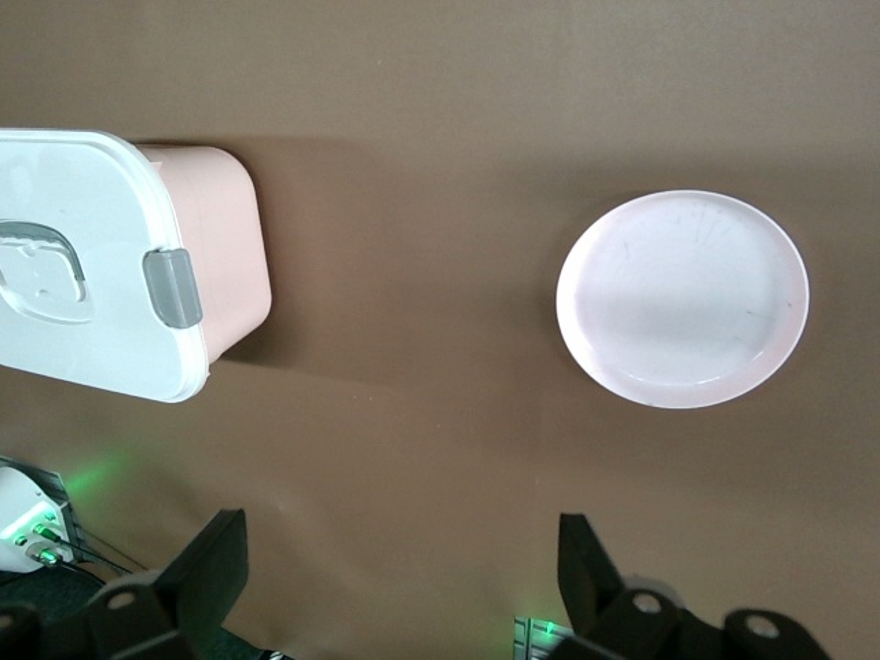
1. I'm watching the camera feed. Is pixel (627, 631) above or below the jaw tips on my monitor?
Below.
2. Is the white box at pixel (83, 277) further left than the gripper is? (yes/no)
Yes.
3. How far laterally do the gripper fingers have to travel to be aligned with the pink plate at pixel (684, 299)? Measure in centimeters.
20.8 right
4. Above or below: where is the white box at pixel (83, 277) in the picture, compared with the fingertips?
Above.
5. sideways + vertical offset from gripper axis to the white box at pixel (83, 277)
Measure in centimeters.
29.9 left; 7.3 up
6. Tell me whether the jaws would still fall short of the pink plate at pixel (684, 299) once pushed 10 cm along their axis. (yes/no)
Yes.
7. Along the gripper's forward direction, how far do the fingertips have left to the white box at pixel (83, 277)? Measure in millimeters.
307
